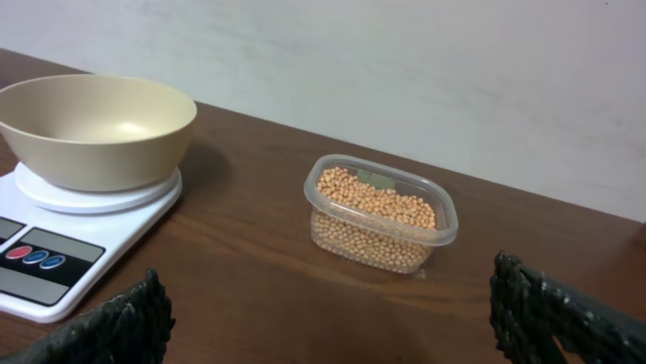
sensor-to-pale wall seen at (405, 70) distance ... 0.538 metres
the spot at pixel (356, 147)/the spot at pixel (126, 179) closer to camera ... the spot at pixel (126, 179)
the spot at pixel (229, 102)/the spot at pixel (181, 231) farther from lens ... the spot at pixel (229, 102)
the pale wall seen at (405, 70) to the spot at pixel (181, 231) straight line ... 0.419 metres
